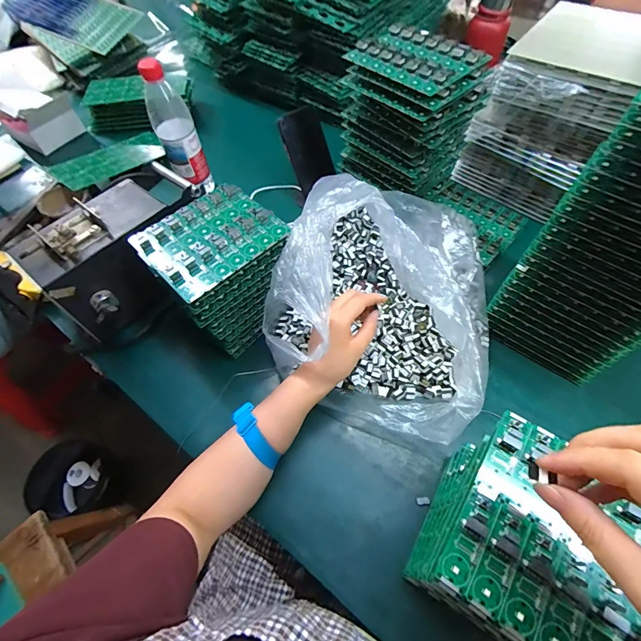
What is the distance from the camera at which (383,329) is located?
496 mm

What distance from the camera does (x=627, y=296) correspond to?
36.7 cm

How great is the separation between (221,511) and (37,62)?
3.758 ft

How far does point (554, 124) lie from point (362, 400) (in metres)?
0.497

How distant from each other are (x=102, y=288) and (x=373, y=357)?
1.210ft

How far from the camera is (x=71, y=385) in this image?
1.073m

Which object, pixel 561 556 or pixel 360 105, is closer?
pixel 561 556

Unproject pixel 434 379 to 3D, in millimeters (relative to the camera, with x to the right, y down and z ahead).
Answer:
(149, 77, 471)

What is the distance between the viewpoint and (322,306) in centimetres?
36.8

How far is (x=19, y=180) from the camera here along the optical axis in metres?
0.736

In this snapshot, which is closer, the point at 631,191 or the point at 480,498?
the point at 480,498

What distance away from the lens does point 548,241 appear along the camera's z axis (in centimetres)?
38.4

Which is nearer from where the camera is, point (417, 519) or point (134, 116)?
point (417, 519)

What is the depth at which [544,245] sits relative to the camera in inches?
15.35

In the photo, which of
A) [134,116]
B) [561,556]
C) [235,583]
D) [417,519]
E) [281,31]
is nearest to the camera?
[561,556]

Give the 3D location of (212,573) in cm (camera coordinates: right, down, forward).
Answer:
(-14.4, 33.8, 48.3)

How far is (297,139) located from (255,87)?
31.7cm

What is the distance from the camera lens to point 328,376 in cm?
40.0

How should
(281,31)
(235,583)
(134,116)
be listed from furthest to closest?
(134,116) > (281,31) > (235,583)

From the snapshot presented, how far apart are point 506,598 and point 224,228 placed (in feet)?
1.429

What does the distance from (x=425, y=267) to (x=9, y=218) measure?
71.8 centimetres

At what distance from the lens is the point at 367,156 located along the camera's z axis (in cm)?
57.5

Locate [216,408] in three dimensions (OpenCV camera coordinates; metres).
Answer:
(-0.137, 0.116, 0.475)
